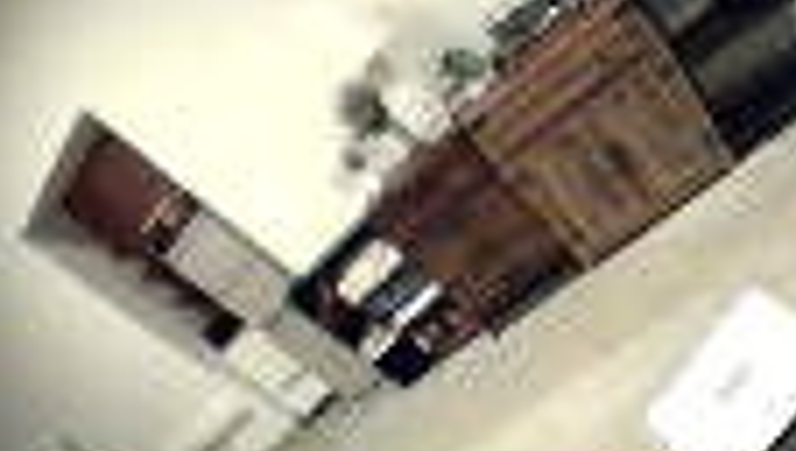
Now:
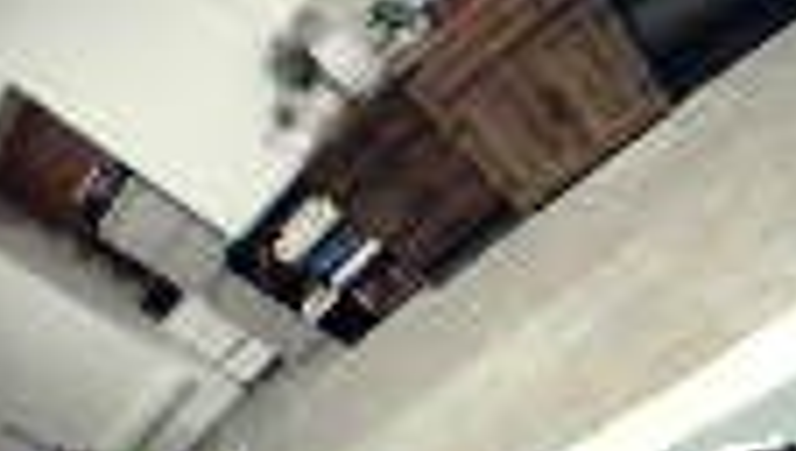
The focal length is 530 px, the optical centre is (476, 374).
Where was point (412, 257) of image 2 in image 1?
[472, 303]
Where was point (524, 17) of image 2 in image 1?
[590, 72]
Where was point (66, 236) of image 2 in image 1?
[134, 261]
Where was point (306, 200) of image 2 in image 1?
[370, 243]
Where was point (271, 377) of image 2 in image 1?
[326, 413]
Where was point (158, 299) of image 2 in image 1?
[220, 329]
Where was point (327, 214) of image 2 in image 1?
[390, 258]
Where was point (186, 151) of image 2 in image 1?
[255, 188]
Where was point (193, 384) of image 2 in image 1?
[249, 414]
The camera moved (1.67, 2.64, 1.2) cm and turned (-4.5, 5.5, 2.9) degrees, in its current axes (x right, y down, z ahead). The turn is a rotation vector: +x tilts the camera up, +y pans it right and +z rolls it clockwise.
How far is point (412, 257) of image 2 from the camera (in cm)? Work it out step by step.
In image 1: (472, 303)
Lens distortion: small
Corrected for the turn = (472, 303) rotated by (4.5, -5.5, -2.9) degrees = (416, 261)
Parallax in x = 416 - 412 = 4 px, too small to triangulate
Depth by eye ~ 243.2 cm
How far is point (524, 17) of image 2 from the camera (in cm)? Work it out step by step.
In image 1: (590, 72)
Lens distortion: too large to triangulate
Depth by eye ~ 166.9 cm
